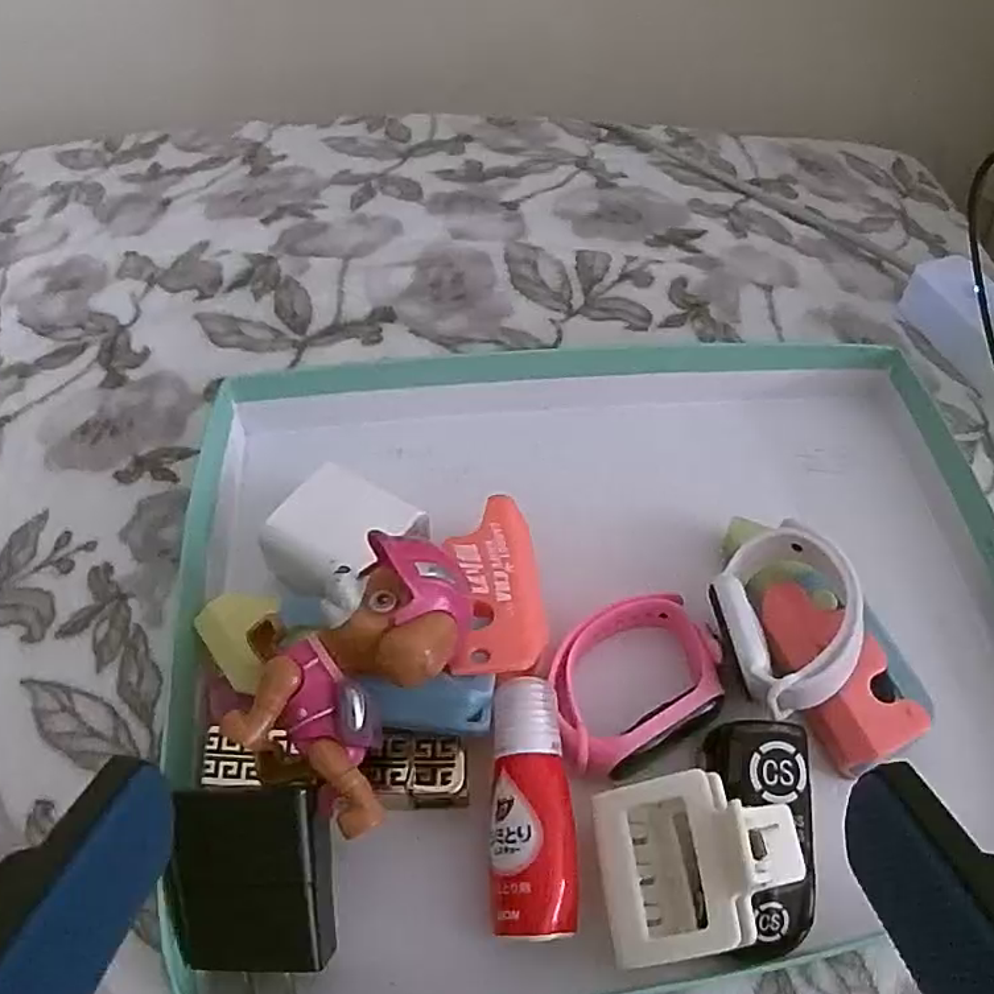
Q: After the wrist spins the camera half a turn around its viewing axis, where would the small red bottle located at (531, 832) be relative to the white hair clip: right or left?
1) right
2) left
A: 1
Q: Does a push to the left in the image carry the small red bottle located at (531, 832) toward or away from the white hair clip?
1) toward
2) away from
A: 2
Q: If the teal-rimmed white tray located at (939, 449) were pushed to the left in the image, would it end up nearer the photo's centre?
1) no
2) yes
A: 2
